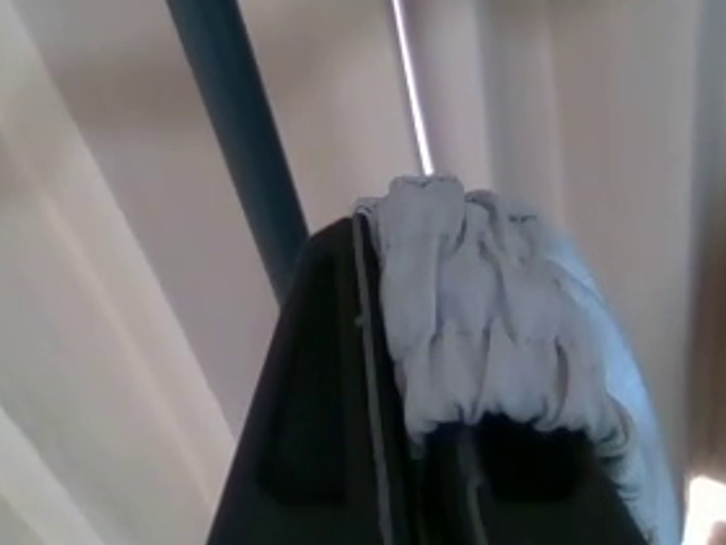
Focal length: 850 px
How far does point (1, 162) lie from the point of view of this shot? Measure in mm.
502 mm.
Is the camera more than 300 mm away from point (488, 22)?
Yes.
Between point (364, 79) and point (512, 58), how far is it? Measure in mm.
91 mm.
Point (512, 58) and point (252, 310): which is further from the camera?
Point (252, 310).
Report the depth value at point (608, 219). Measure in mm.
629 mm.
